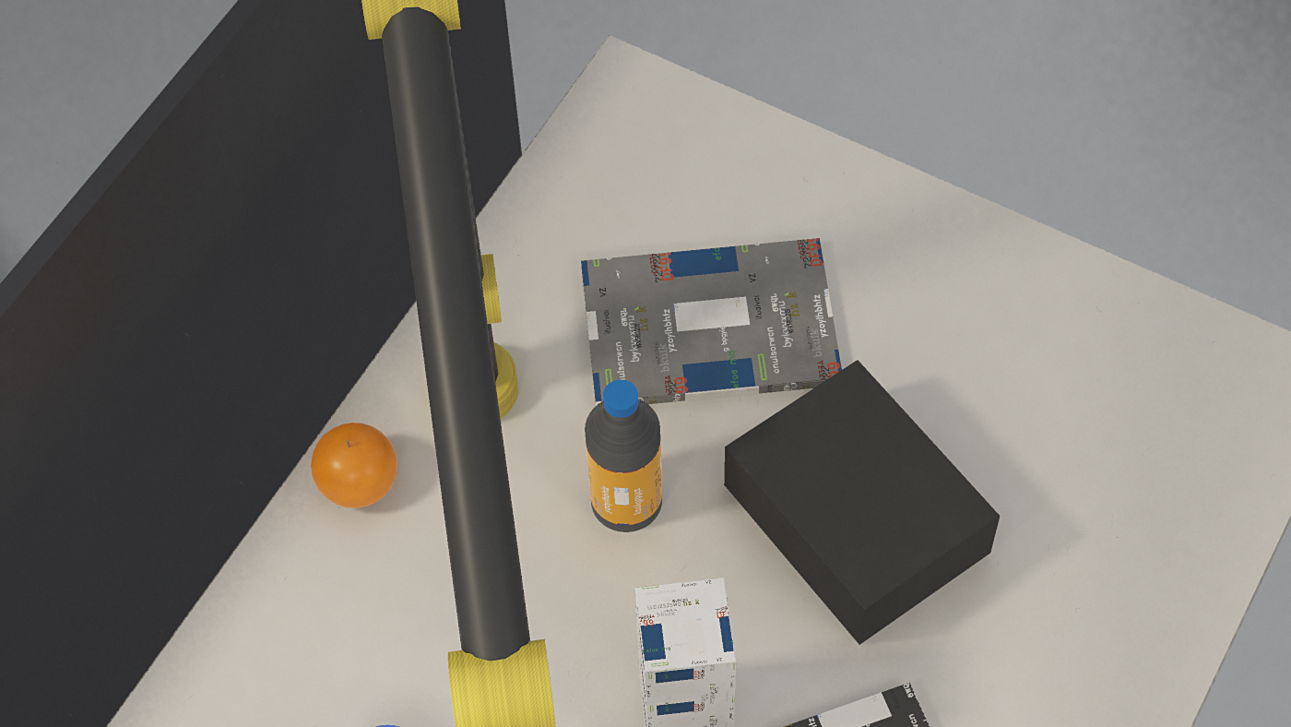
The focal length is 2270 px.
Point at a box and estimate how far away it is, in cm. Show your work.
Pixel: (859, 500)
Edge pixels: (783, 408), (937, 589)
Size in pixels = sqrt((937 - 783)^2 + (589 - 408)^2) = 238 px
True size: about 21.2 cm
Distance = focal length * true size / size in pixels = 2270 * 21.2 / 238 = 202.2 cm
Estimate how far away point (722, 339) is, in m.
2.17
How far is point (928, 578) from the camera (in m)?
2.00
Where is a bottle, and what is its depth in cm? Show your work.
Pixel: (623, 459)
Edge pixels: (587, 458), (661, 453)
Size in pixels = sqrt((661 - 587)^2 + (458 - 453)^2) = 74 px
True size: about 6.4 cm
Distance = focal length * true size / size in pixels = 2270 * 6.4 / 74 = 196.3 cm
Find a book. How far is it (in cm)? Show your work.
Pixel: (711, 321)
Edge pixels: (589, 335), (831, 311)
Size in pixels = sqrt((831 - 589)^2 + (335 - 311)^2) = 243 px
True size: about 23.4 cm
Distance = focal length * true size / size in pixels = 2270 * 23.4 / 243 = 218.6 cm
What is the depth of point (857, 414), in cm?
205.0
